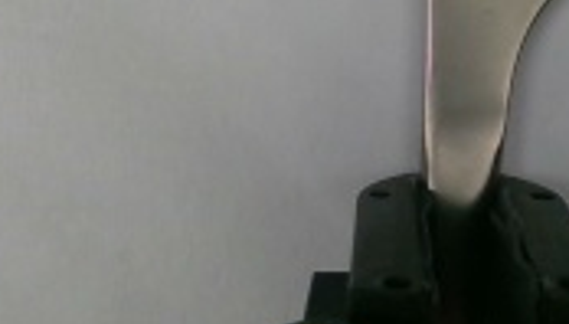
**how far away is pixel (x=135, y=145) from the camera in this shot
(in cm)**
10.4 cm

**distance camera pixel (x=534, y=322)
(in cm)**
6.7 cm

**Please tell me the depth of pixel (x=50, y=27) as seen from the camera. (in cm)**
10.1 cm

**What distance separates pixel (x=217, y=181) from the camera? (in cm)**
10.3 cm

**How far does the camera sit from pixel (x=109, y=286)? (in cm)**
11.0 cm

